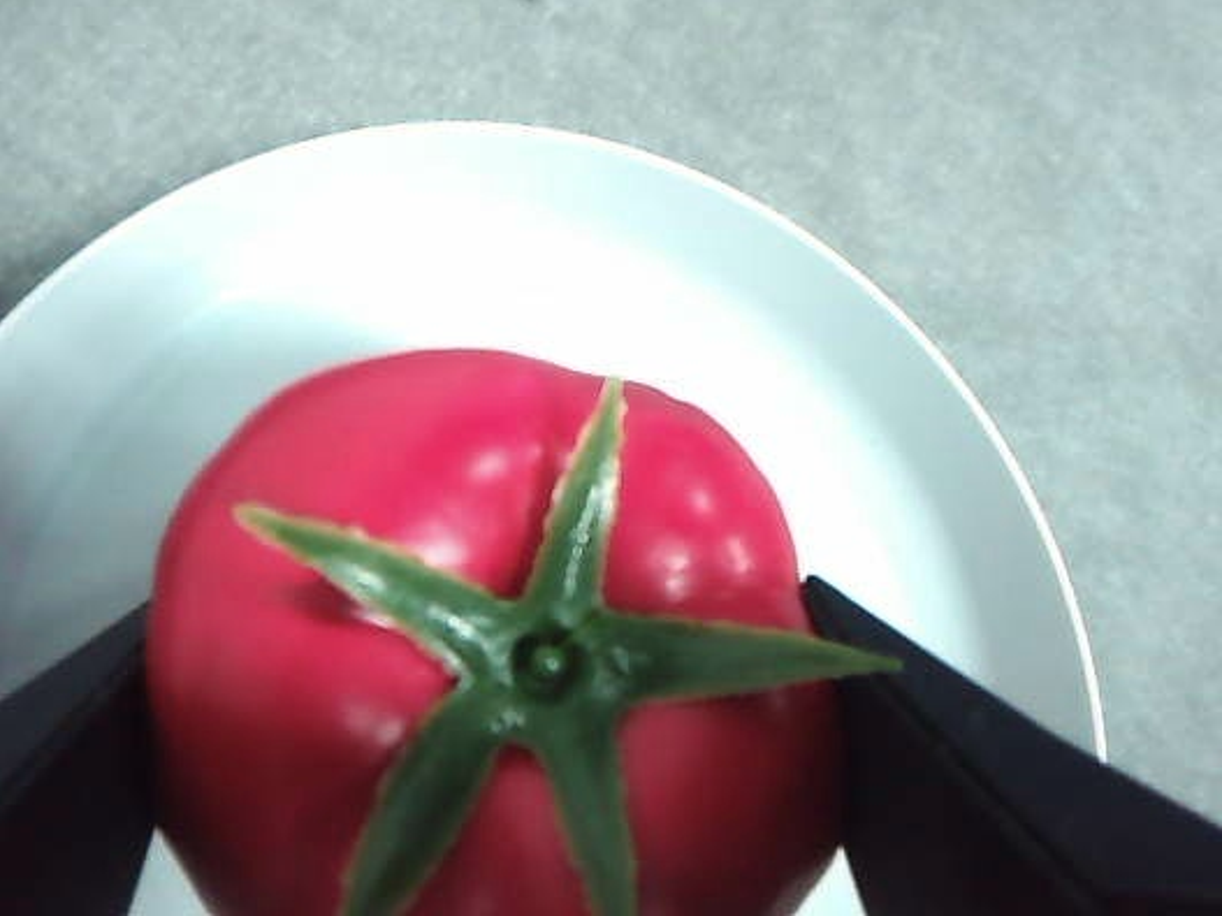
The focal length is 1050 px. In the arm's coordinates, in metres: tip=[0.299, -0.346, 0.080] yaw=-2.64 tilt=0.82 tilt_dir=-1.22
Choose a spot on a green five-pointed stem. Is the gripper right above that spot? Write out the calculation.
Green five-pointed stem: at (543, 659)
Going straight down, the gripper lands at: (506, 613)
Error right in the image ≈ 0.001 m
Error up in the image ≈ -0.009 m
Image right, in the arm's axes = (cos(yaw), sin(yaw)) = (cos(-2.64), sin(-2.64)) = (-0.877, -0.481)
Image up, in the arm's axes = (-sin(yaw), cos(yaw)) = (0.481, -0.877)
Move = error right * image right + error up * image up = 0.001 * (-0.877, -0.481) + (-0.009) * (0.481, -0.877) = (-0.005, 0.007) m
Goal = tip + move = (0.299, -0.346) + (-0.005, 0.007) = (0.294, -0.339) m
Distance to move = sqrt((-0.005)^2 + 0.007^2) = 0.009 m
Lined up (within 0.02 m)? 0.009 < 0.02, so yes
